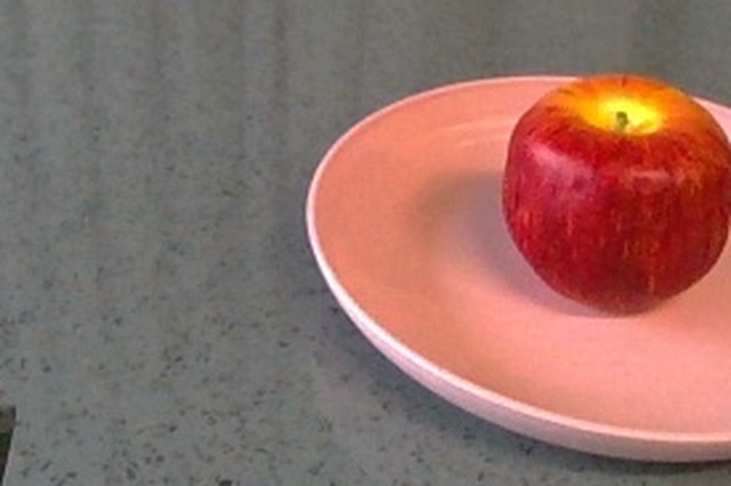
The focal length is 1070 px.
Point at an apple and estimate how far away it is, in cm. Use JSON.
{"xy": [620, 189], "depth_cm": 30.2}
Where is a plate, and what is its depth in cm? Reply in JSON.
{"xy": [408, 277], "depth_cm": 34.9}
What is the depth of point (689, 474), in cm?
28.3
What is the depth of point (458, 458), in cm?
28.7
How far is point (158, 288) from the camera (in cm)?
35.1
